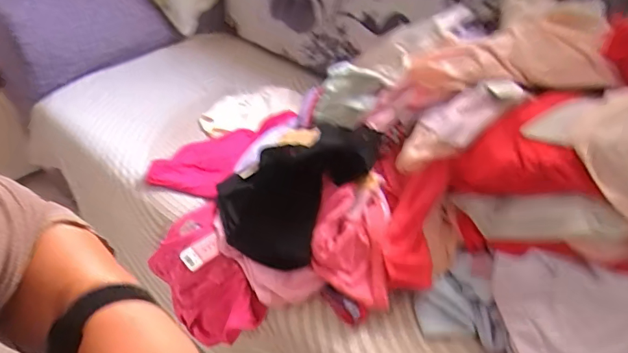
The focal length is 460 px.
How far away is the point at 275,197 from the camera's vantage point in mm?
630

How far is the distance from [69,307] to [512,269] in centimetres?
44.4

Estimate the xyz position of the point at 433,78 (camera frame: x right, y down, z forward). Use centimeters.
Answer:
(17.6, -14.4, 68.0)

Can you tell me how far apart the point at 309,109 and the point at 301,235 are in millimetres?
296

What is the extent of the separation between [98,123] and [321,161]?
1.790 ft

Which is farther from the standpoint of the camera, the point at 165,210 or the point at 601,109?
the point at 165,210

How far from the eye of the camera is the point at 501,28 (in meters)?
0.712

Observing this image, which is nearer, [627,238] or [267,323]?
[627,238]

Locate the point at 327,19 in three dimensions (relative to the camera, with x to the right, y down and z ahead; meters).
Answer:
(0.029, -0.342, 1.004)

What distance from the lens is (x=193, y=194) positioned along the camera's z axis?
716 millimetres

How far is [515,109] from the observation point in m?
0.586

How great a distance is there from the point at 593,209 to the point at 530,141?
0.334 ft

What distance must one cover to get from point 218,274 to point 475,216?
34.0cm

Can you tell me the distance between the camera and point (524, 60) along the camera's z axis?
2.160 feet

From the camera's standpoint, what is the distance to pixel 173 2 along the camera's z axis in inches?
42.37

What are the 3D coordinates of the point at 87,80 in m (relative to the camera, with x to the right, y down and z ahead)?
(-0.495, -0.211, 1.008)

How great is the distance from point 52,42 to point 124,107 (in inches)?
8.52

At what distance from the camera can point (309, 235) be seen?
1.914 feet

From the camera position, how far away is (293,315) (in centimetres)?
56.6

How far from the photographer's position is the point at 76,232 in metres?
0.337

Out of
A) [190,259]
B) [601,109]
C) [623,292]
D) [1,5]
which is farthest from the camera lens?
[1,5]

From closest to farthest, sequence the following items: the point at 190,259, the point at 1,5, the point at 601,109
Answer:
1. the point at 601,109
2. the point at 190,259
3. the point at 1,5

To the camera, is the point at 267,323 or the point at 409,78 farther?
the point at 409,78
